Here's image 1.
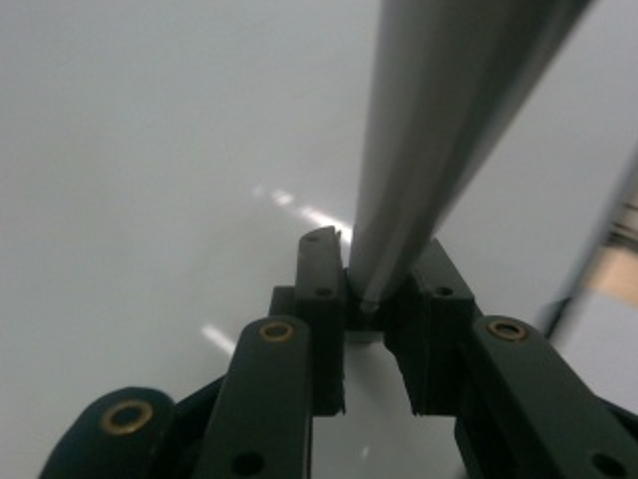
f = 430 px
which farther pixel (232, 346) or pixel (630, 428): pixel (232, 346)
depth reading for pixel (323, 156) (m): 0.139
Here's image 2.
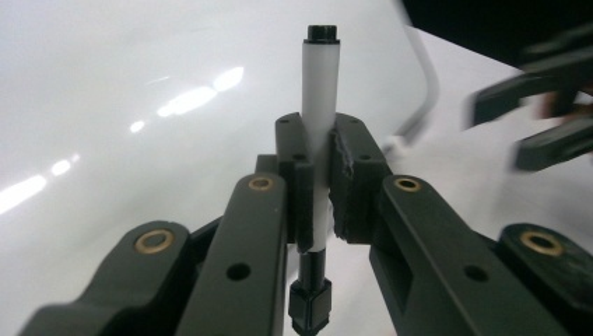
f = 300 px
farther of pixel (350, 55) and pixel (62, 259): pixel (350, 55)
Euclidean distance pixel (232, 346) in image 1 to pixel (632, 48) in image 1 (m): 0.147
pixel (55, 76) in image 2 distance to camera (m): 0.141
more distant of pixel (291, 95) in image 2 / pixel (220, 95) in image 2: pixel (291, 95) in image 2
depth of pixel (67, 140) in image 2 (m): 0.141
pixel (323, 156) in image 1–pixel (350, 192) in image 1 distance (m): 0.016
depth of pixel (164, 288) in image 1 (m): 0.143
